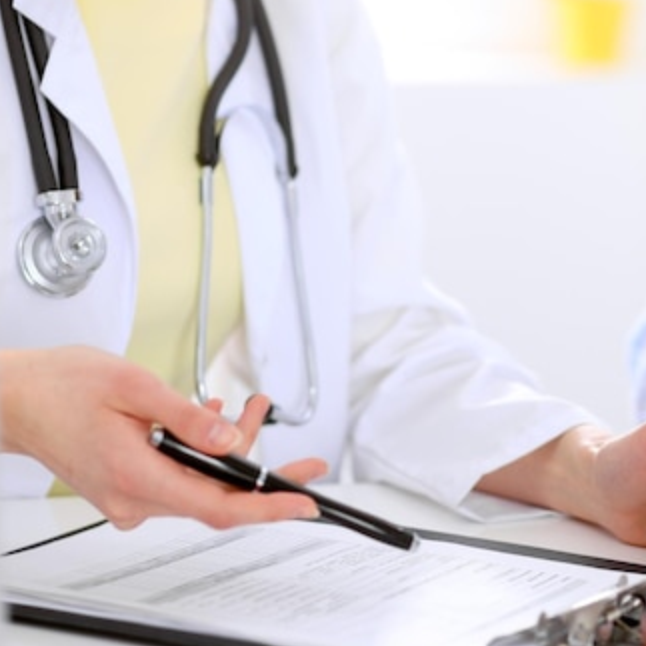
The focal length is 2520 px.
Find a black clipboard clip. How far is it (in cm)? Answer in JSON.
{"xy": [599, 625], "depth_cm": 107.0}
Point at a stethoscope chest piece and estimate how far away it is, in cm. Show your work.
Position in the image: (61, 247)
Edge pixels: (57, 297), (65, 191)
Size in the image = √((65 - 57)² + (297 - 191)²) = 106 px
Actual size ≈ 5.6 cm
Depth = focal length · actual size / size in the image = 2520 · 5.6 / 106 = 133.1 cm
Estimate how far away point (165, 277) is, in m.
1.434
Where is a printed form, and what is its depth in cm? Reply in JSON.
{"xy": [311, 591], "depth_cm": 112.8}
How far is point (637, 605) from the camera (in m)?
1.083
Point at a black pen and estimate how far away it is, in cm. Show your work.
Position in the image: (277, 483)
Edge pixels: (151, 437), (419, 543)
Size in the image = √((419 - 151)² + (543 - 437)²) = 288 px
Actual size ≈ 12.5 cm
Depth = focal length · actual size / size in the image = 2520 · 12.5 / 288 = 109.4 cm
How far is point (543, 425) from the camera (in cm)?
137.1
